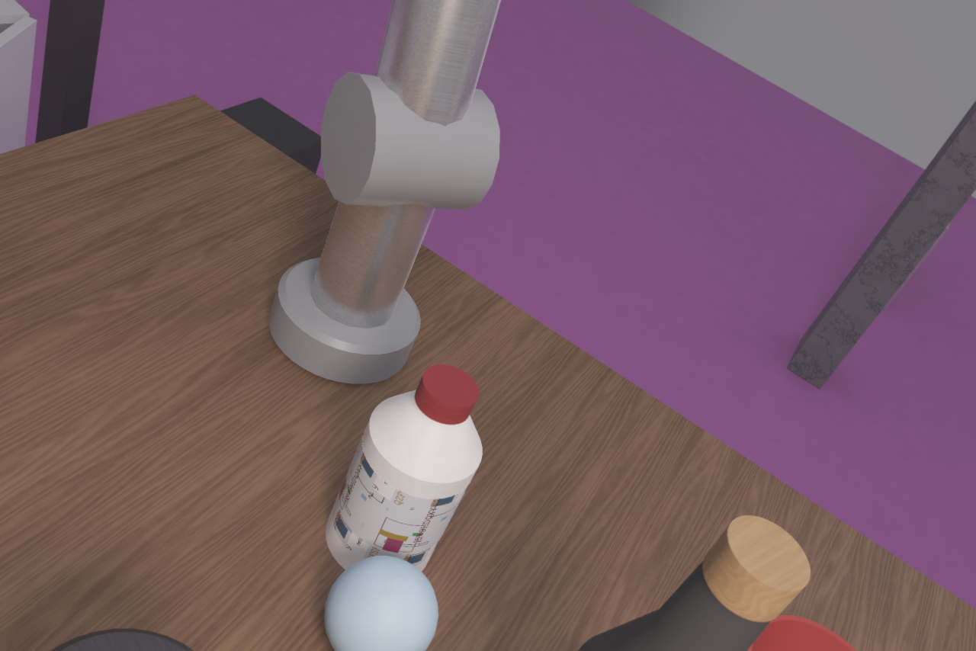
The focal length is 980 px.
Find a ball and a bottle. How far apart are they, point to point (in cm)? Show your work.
Ball: at (381, 607), depth ≈ 46.7 cm
Bottle: at (408, 472), depth ≈ 48.9 cm
Difference in the image plane ≈ 6.2 cm
Depth difference = 48.9 − 46.7 = 2.2 cm
Straight-line distance = √(difference in the image plane² + depth difference²) = √(6.2² + 2.2²) = 6.6 cm
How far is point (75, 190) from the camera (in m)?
0.70
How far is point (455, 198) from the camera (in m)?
0.59
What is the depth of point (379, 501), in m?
0.51
